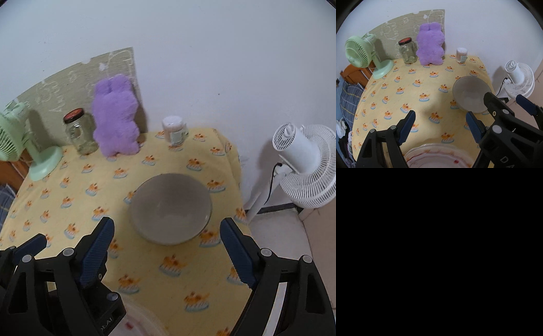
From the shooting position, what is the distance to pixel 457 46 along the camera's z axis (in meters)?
0.406

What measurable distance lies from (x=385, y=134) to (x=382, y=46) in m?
0.565

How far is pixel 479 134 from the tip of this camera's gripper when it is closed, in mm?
78

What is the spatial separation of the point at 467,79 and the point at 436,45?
0.673 ft

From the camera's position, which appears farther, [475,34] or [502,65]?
[502,65]

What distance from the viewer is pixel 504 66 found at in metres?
0.479

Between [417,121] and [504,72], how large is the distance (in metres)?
0.760

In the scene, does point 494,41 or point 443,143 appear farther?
point 494,41

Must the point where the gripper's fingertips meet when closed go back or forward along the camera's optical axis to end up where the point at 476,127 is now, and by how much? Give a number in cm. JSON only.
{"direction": "back", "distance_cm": 5.8}

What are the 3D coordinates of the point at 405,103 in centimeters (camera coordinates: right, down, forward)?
(-13.0, 5.0, 27.7)

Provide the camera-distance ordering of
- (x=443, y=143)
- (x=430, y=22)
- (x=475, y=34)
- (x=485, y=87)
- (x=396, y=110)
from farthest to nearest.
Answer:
(x=475, y=34) → (x=430, y=22) → (x=396, y=110) → (x=485, y=87) → (x=443, y=143)

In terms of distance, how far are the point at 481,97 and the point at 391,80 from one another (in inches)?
15.96

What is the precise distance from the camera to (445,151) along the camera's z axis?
0.150m

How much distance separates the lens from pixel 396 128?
7.1cm

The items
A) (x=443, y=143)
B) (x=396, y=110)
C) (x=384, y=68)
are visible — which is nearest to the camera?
(x=443, y=143)

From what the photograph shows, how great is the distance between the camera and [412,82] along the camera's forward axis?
33.3 centimetres

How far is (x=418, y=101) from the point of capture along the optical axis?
28.0cm

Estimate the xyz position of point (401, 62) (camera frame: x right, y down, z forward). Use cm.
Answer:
(-23.9, -17.1, 42.7)

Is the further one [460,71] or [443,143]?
[460,71]

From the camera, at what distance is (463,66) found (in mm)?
381

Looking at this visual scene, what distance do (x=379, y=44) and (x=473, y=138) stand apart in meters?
0.702

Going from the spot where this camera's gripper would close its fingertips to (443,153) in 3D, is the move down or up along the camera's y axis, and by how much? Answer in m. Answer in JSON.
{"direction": "down", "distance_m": 0.115}

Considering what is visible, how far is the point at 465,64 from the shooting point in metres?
0.393

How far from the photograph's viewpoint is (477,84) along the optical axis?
9.59 inches

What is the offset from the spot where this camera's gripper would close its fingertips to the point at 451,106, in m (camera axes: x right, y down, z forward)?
(0.040, 0.022, 0.135)

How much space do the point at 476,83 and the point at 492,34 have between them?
1.174ft

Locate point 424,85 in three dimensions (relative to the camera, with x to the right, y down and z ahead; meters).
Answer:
(-0.063, -0.019, 0.320)
